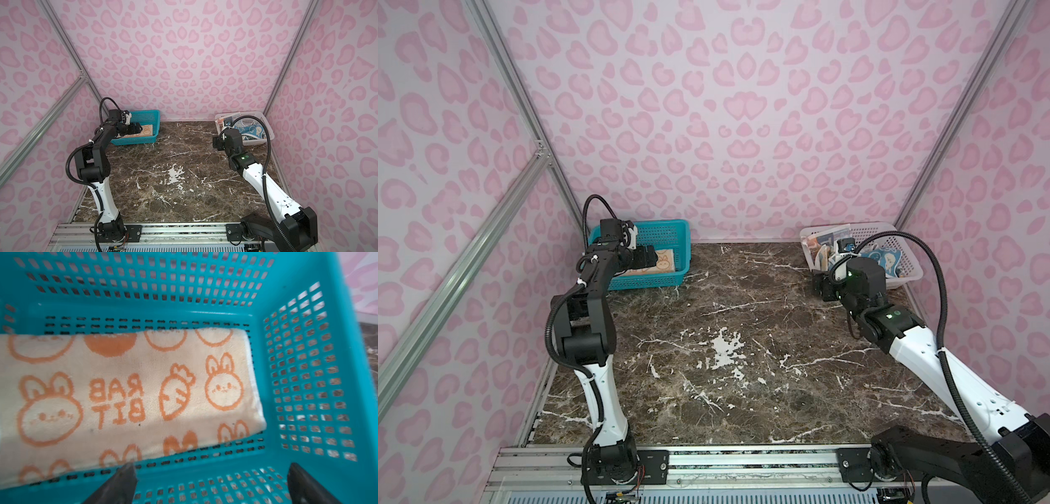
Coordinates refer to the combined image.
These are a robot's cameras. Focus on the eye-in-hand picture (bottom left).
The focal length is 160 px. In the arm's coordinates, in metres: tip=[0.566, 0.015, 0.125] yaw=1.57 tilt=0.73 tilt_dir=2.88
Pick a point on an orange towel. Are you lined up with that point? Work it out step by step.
Orange towel: pixel (123, 394)
Spot straight below the gripper: (189, 449)
Error right in the picture: about -0.070 m
Error up in the picture: about 0.052 m
Picture right, in the arm's axes = (cos(yaw), sin(yaw)) = (cos(1.57), sin(1.57)) = (0.001, 1.000)
Picture up, in the arm's axes = (-sin(yaw), cos(yaw)) = (-1.000, 0.001)
Move = error right * picture right + error up * picture up = -0.070 * (0.001, 1.000) + 0.052 * (-1.000, 0.001) = (-0.052, -0.070) m
Target = tip + move = (0.566, 0.015) + (-0.052, -0.070) = (0.514, -0.055) m
Length of the move = sqrt((-0.052)^2 + (-0.070)^2) = 0.087 m
Lined up (within 0.02 m)? 0.087 >= 0.02, so no
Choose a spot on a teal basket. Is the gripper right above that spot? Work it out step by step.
Teal basket: pixel (362, 384)
Spot straight below the gripper: (189, 449)
Error right in the picture: about 0.133 m
Error up in the picture: about 0.054 m
Picture right, in the arm's axes = (cos(yaw), sin(yaw)) = (cos(1.57), sin(1.57)) = (0.001, 1.000)
Picture up, in the arm's axes = (-sin(yaw), cos(yaw)) = (-1.000, 0.001)
Move = error right * picture right + error up * picture up = 0.133 * (0.001, 1.000) + 0.054 * (-1.000, 0.001) = (-0.054, 0.133) m
Target = tip + move = (0.566, 0.015) + (-0.054, 0.133) = (0.512, 0.148) m
Length of the move = sqrt((-0.054)^2 + 0.133^2) = 0.144 m
Lined up (within 0.02 m)? 0.144 >= 0.02, so no
